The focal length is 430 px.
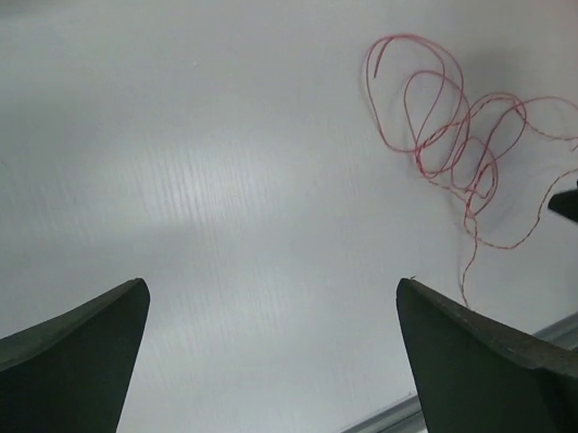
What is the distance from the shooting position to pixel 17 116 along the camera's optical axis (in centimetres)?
24.0

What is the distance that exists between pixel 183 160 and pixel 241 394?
17.7 cm

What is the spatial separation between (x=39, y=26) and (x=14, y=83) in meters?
0.035

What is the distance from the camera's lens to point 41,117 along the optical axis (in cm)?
24.5

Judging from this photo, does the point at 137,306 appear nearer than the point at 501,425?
No

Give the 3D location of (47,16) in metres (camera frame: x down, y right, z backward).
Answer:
(-0.114, -0.138, -0.243)

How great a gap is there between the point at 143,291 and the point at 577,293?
516 millimetres

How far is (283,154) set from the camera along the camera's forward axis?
1.031 feet

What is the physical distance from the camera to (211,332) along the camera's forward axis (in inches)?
11.76

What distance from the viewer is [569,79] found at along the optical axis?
17.71 inches

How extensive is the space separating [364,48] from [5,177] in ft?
0.869

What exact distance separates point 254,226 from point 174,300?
0.076m

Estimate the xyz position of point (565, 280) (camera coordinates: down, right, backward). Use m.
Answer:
(0.072, 0.308, -0.477)

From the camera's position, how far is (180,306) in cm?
28.8

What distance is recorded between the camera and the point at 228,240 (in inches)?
11.81

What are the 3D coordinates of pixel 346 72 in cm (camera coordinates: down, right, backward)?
(-11.0, 4.3, -33.3)

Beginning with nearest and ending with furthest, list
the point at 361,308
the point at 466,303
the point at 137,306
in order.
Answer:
the point at 137,306 < the point at 361,308 < the point at 466,303

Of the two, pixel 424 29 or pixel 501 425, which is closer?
pixel 501 425

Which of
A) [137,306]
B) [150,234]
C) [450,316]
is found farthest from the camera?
[150,234]

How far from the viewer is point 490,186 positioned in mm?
412

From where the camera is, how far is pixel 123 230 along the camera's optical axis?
0.268 m

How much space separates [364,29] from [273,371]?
0.273 m
